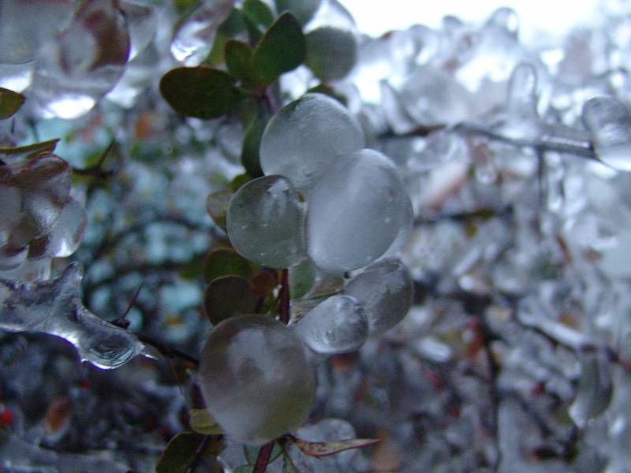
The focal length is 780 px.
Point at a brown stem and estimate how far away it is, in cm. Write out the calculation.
Position in the image: (284, 297)
Opposite edges: (284, 323), (285, 269)
Apparent span = √((285 - 284)² + (323 - 269)²) = 54 px
Real span ≈ 1.1 cm
Distance from the camera = focal length · real span / apparent span = 780 · 1.1 / 54 = 15.9 cm
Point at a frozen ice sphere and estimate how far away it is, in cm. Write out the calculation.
Position in the image: (256, 378)
Opposite edges: (236, 317), (274, 438)
Apparent span = √((274 - 236)² + (438 - 317)²) = 127 px
Real span ≈ 2.1 cm
Distance from the camera = focal length · real span / apparent span = 780 · 2.1 / 127 = 12.9 cm
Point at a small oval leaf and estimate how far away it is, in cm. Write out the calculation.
Position in the image: (331, 445)
Opposite edges: (296, 446), (380, 441)
Apparent span = √((380 - 296)² + (446 - 441)²) = 84 px
Real span ≈ 1.6 cm
Distance from the camera = focal length · real span / apparent span = 780 · 1.6 / 84 = 14.9 cm
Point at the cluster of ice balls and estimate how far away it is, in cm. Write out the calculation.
Position in the image: (322, 231)
Opposite edges: (256, 444), (351, 115)
Apparent span = √((351 - 256)² + (444 - 115)²) = 342 px
Real span ≈ 5.8 cm
Distance from the camera = focal length · real span / apparent span = 780 · 5.8 / 342 = 13.2 cm
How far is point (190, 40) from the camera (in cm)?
17.6
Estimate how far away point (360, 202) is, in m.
0.129
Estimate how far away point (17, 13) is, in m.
0.150
